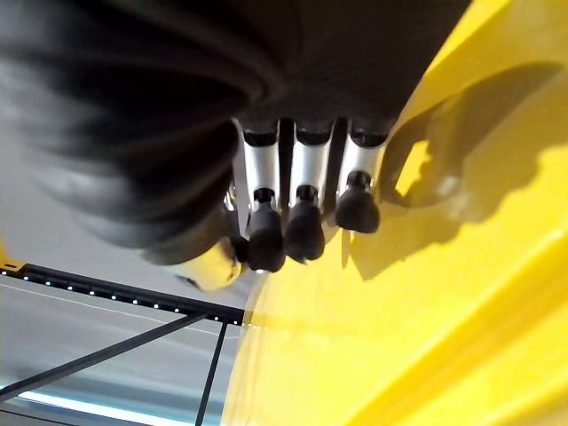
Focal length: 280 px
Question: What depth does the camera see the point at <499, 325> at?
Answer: 86 mm

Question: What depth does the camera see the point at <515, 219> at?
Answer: 85 mm

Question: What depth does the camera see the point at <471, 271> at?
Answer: 96 mm

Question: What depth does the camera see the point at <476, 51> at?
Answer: 116 mm

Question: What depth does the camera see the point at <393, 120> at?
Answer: 92 mm

